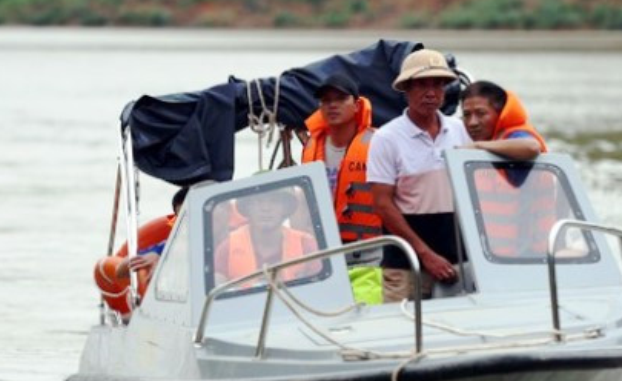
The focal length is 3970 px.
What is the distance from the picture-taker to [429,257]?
1893 centimetres

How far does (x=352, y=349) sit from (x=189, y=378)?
1498mm

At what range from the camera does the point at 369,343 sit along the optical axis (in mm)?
16635

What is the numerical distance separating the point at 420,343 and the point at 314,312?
1.10 meters

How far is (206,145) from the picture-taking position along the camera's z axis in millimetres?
22699

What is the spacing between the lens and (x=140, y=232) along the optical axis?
23.0 m

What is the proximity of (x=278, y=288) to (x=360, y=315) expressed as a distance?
1.98 ft

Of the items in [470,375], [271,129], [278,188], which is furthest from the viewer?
[271,129]

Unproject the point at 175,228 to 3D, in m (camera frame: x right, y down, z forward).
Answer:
(-0.66, 0.18, 19.35)

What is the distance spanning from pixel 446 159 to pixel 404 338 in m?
2.04

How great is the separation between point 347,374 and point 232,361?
1203mm

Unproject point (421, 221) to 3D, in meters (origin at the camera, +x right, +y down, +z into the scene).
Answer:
(0.54, 0.15, 19.46)

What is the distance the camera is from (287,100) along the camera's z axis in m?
23.4

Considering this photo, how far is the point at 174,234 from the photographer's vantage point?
1934 centimetres

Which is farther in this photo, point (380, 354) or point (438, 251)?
point (438, 251)

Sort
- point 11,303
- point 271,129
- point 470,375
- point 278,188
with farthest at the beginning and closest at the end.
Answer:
point 11,303
point 271,129
point 278,188
point 470,375

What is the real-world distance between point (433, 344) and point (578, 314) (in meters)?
1.23

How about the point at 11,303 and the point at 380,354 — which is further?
the point at 11,303

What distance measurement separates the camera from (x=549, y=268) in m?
16.6

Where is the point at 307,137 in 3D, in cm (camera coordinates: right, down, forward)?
(-2, -31, 2333)

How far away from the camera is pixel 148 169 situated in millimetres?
22452

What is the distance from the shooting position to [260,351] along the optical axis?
16.9 m
